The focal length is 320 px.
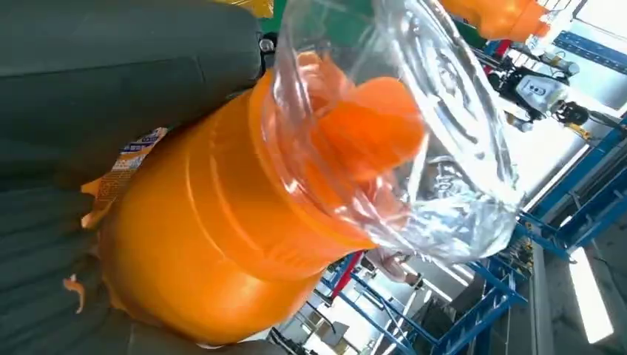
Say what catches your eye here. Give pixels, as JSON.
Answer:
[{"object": "cap", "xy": [473, 214]}]

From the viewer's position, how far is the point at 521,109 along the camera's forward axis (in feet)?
8.834
